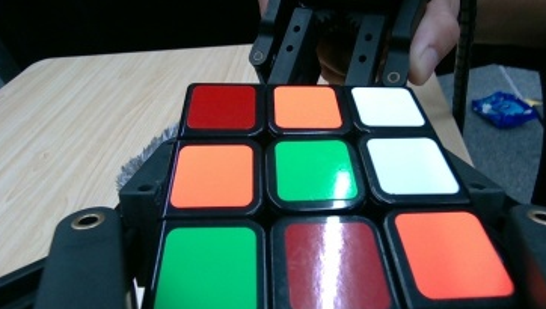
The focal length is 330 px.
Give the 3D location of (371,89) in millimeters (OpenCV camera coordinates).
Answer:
(30, -19, 99)

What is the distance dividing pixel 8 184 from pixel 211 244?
36.2cm

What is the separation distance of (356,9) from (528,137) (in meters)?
1.397

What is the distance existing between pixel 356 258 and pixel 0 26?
137.6 cm

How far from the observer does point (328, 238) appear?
6.7 cm

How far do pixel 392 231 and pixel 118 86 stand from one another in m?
0.460

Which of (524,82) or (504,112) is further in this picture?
(524,82)

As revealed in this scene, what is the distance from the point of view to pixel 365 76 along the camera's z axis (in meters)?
0.141

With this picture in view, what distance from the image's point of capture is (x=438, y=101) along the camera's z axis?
336 millimetres

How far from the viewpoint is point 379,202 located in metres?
0.073

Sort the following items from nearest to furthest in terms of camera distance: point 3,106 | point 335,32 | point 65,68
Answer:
point 335,32 < point 3,106 < point 65,68

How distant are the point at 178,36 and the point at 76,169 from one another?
0.474m

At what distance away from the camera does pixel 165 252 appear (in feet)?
0.214

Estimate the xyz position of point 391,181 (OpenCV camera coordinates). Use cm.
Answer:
(2.8, 0.6, 7.6)

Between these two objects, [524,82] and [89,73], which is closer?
[89,73]

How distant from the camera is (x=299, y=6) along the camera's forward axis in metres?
0.165

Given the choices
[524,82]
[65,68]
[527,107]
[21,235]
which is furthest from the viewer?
[524,82]

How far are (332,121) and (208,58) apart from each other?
1.384 feet

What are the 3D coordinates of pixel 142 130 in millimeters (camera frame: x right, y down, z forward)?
(-144, -26, 363)

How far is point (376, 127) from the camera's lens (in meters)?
0.088

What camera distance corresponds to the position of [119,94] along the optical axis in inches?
16.96

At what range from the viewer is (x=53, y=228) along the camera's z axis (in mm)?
274
